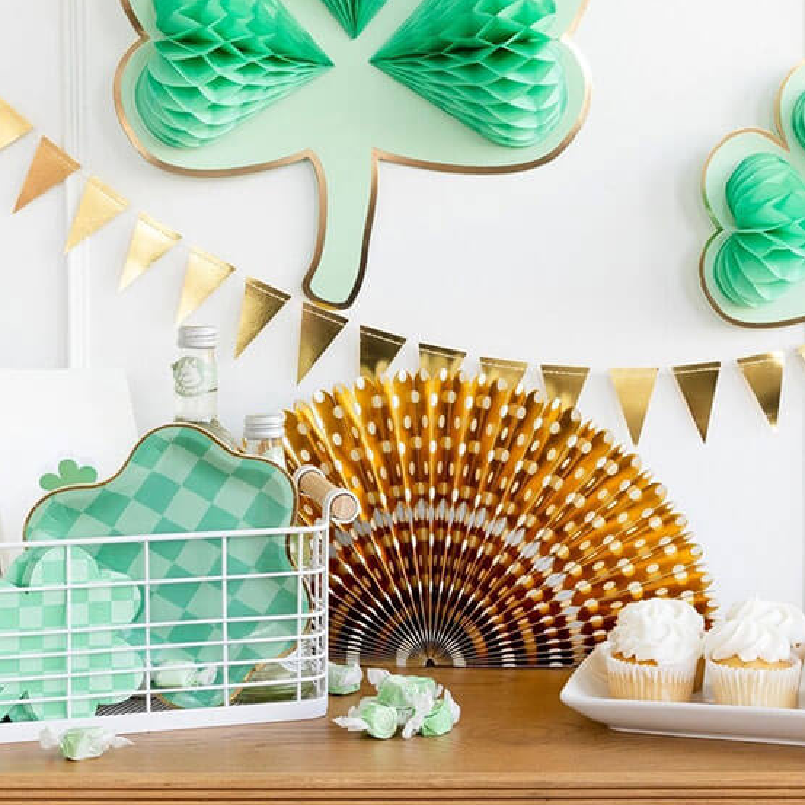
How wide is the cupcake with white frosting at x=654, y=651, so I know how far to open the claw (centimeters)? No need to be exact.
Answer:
7
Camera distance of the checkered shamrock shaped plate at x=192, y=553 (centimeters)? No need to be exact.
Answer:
159
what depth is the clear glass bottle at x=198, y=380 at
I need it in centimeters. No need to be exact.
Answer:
161
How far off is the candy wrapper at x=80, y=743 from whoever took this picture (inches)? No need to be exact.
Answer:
58
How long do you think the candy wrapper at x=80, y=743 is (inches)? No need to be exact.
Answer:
3
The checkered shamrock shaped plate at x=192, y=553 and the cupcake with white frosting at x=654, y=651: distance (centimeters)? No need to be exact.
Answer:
36
